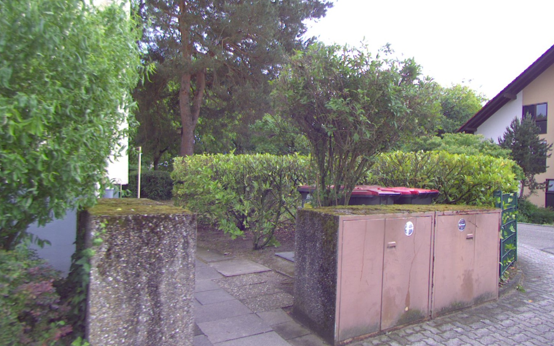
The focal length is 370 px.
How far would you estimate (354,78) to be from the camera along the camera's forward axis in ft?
12.1

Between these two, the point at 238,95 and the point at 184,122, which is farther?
the point at 184,122

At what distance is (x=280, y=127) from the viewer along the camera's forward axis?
160 inches

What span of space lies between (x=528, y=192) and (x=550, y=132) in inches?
178

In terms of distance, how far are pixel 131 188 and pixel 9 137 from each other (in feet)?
50.3

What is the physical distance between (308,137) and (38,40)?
2602mm

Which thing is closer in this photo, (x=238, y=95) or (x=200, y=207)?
(x=200, y=207)

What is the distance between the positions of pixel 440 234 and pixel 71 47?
11.8ft

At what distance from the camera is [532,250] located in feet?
25.9

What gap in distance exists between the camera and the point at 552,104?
2728 centimetres

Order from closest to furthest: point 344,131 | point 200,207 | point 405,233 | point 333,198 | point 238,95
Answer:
point 405,233 → point 344,131 → point 333,198 → point 200,207 → point 238,95

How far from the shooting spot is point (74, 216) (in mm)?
2981

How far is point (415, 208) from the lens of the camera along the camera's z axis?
3723mm

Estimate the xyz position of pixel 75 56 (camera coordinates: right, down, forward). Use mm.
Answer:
(-1272, -705, 2358)

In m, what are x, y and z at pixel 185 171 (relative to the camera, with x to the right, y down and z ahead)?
(-1.97, -0.03, 8.02)

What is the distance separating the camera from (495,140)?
2505 centimetres

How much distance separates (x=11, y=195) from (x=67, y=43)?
1.05 meters

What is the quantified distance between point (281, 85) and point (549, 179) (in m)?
31.2

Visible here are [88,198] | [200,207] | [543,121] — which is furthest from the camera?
[543,121]

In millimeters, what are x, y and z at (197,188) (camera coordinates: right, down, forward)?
(-1524, 294, 7175)

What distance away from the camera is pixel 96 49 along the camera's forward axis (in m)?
2.37

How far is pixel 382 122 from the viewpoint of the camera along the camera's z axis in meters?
3.64

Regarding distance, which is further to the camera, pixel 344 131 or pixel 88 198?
pixel 344 131
